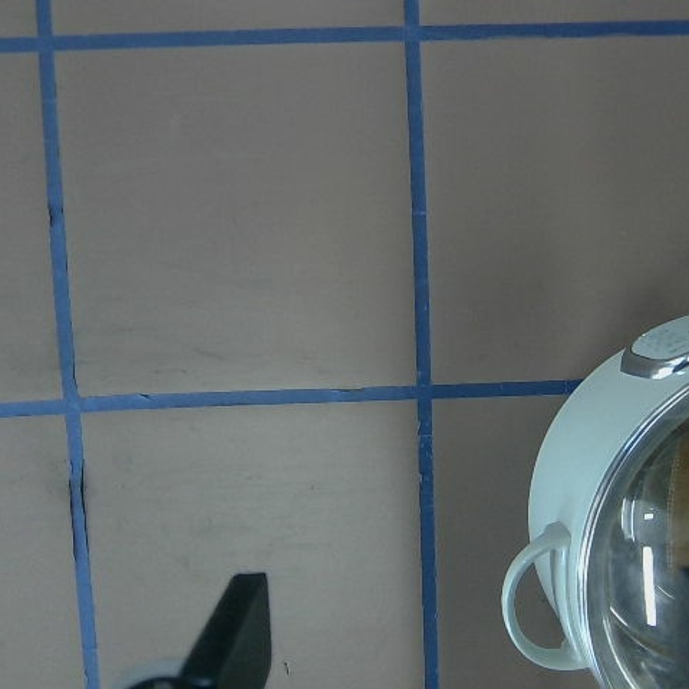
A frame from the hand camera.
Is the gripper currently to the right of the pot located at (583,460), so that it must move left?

no

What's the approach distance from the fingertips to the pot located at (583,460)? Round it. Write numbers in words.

nineteen centimetres

